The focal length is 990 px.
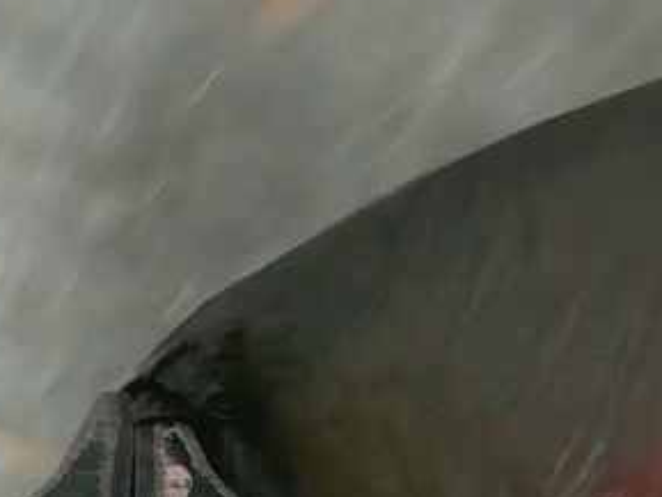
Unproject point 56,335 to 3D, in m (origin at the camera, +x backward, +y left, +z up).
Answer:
(-0.313, 0.090, -0.028)

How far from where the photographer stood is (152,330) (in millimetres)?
326

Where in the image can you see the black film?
(653, 317)

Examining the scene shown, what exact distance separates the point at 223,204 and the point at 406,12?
0.094 metres

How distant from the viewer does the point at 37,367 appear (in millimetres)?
311

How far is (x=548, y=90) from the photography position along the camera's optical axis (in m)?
0.384

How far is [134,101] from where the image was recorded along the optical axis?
32.1cm

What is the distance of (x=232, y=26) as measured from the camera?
0.334 meters

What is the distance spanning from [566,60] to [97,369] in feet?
0.673

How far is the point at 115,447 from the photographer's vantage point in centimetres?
11.3

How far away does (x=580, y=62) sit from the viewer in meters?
0.389

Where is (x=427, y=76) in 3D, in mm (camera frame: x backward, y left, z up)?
(-363, -31, 60)

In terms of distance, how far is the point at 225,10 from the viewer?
1.090ft
